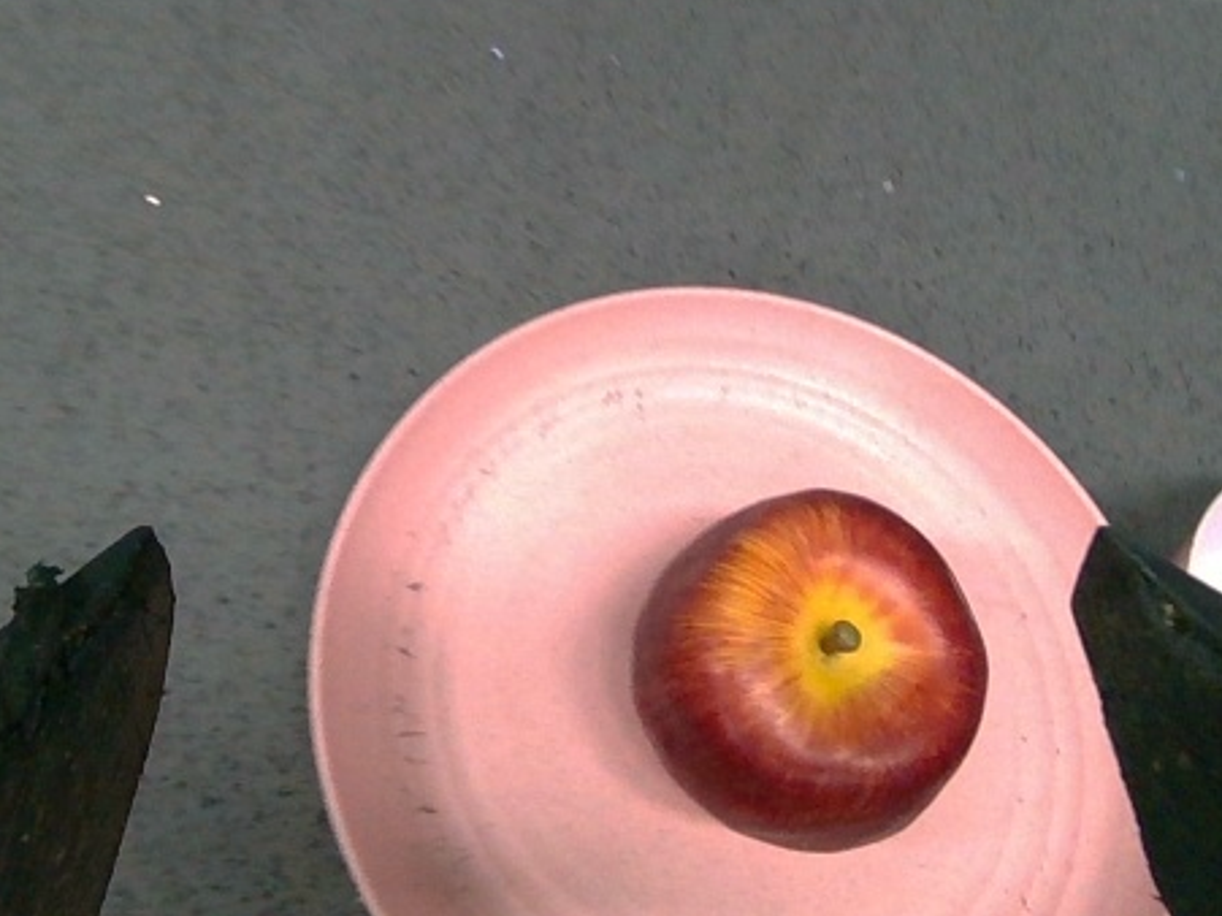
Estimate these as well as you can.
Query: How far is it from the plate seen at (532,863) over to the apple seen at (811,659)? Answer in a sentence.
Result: As the crow flies, the plate seen at (532,863) to the apple seen at (811,659) is 9.3cm.
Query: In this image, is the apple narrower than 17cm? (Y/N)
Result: Y
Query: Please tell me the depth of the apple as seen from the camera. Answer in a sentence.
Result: From the viewpoint of this photo, the apple is 23.6cm away.
